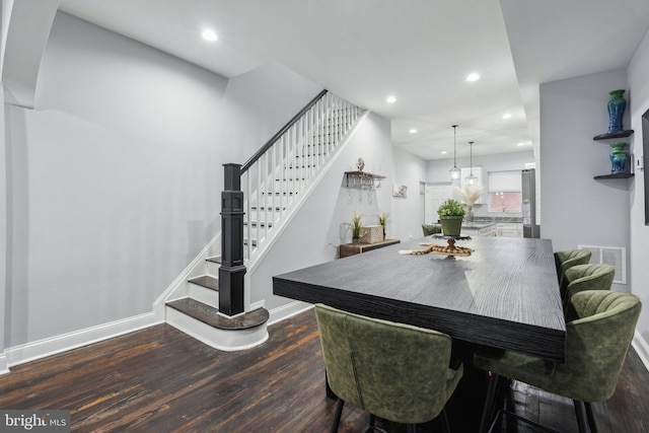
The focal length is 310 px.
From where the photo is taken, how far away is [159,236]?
128 inches

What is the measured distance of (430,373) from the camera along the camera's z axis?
3.31 ft

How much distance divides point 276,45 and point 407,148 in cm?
566

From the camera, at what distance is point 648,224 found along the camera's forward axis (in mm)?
2438

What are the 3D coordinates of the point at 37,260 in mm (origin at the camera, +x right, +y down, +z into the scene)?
(-2313, 351, 2492)

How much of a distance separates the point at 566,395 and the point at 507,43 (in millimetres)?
3120

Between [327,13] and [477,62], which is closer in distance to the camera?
[327,13]

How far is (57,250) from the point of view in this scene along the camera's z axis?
2.59 metres

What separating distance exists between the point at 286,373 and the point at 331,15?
286 centimetres

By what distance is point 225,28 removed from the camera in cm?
281

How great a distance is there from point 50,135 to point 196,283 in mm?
1824

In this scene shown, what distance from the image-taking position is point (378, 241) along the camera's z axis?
4.93 meters

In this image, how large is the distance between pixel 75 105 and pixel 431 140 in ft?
21.2

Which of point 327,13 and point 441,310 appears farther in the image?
point 327,13

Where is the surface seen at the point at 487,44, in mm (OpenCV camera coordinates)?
(1589, -1683, 3023)

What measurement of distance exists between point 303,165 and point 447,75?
222 centimetres

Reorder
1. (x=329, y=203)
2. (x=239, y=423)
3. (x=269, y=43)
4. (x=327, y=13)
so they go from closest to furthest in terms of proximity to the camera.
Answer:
(x=239, y=423)
(x=327, y=13)
(x=269, y=43)
(x=329, y=203)

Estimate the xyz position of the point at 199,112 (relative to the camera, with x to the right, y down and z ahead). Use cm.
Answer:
(-145, -121, 359)

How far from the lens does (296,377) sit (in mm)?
2193

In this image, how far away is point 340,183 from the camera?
4.54 meters

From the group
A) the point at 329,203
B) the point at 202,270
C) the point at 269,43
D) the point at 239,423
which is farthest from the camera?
the point at 329,203

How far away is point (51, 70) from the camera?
2.55 meters

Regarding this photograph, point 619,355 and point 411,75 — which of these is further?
point 411,75
